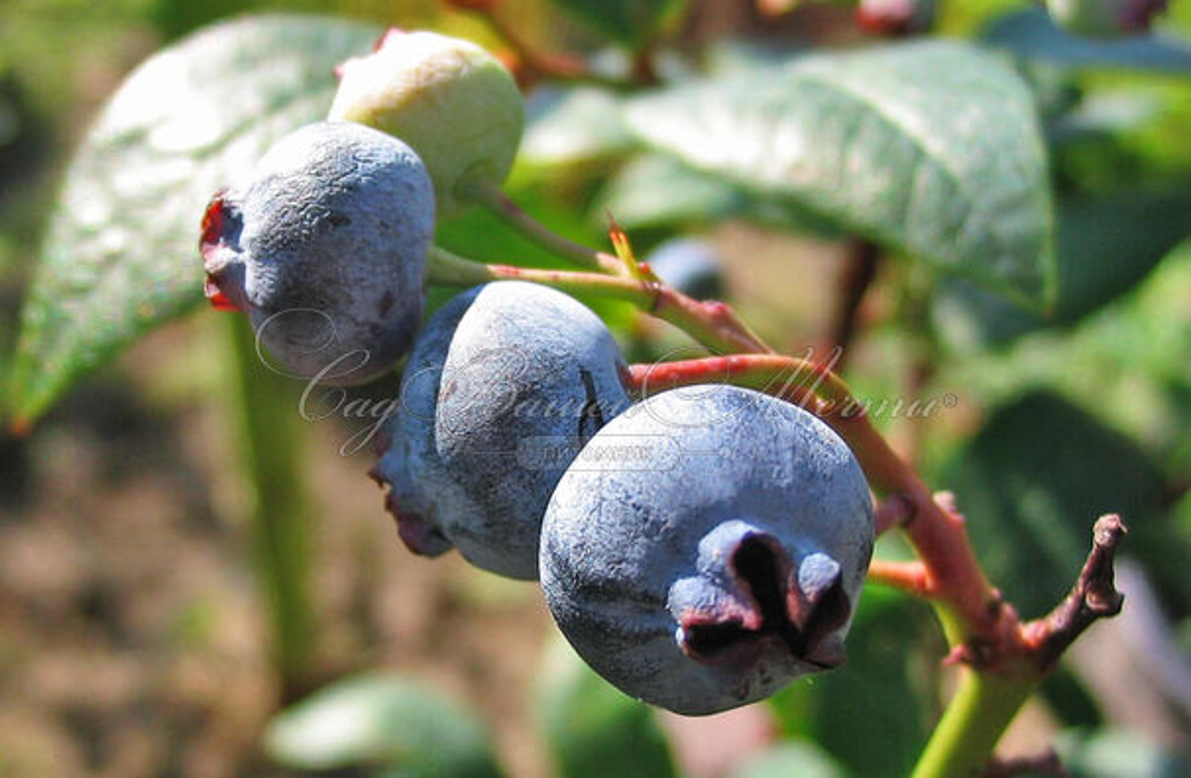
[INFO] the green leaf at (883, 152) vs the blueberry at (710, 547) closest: the blueberry
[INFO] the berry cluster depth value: 89 mm
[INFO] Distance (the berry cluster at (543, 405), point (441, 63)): 24 mm
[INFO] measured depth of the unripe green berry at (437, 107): 101 mm
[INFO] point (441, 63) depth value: 102 mm
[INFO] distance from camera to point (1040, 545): 168 mm
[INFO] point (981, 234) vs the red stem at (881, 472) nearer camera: the red stem at (881, 472)
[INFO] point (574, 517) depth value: 83 mm
